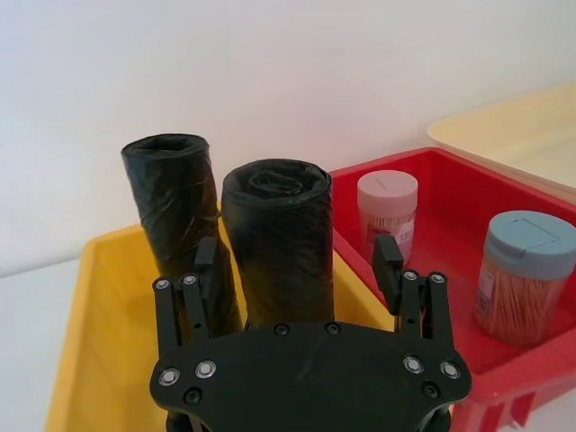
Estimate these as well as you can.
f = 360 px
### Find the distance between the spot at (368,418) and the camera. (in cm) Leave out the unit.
9

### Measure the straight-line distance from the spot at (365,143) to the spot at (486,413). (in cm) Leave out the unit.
33

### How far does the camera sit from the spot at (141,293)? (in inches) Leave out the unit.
12

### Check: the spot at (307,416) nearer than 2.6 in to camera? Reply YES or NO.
NO.

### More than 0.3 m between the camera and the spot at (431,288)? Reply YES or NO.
NO.

